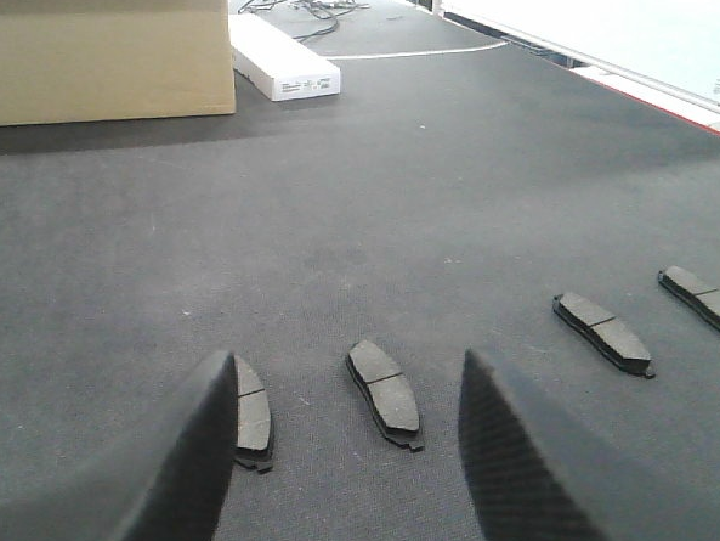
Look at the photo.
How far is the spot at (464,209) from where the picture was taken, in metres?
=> 0.745 m.
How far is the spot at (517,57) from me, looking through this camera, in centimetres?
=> 139.3 cm.
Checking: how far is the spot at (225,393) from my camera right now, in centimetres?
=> 11.5 cm.
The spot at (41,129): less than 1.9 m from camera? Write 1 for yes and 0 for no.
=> 1
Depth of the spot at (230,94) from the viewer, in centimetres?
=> 99.1 cm.
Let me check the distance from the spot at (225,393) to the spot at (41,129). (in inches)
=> 38.0 in.
